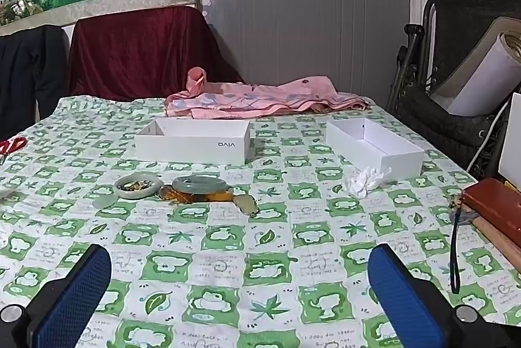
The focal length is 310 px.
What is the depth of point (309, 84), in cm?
102.3
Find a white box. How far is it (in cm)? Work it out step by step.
Position in the image: (169, 138)
Edge pixels: (135, 137), (250, 143)
Apparent size = √((250 − 135)² + (143 − 137)²) = 115 px
Actual size ≈ 19.2 cm
Depth = focal length × actual size ÷ apparent size = 310 × 19.2 ÷ 115 = 51.8 cm
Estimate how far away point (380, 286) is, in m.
0.10
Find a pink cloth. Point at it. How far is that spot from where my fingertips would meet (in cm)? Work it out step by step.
Where the fingertips would meet: at (241, 247), depth ≈ 12.9 cm
Pink cloth: at (222, 97), depth ≈ 84.7 cm
Forward = object depth − fingertip depth = 84.7 − 12.9 = 71.8 cm
Right of the fingertips ≈ -4.6 cm
Down from the fingertips ≈ -21.2 cm
Total distance = √(forward² + right² + down²) = √(71.8² + (-4.6)² + (-21.2)²) = 75.0 cm
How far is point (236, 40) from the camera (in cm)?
106.7
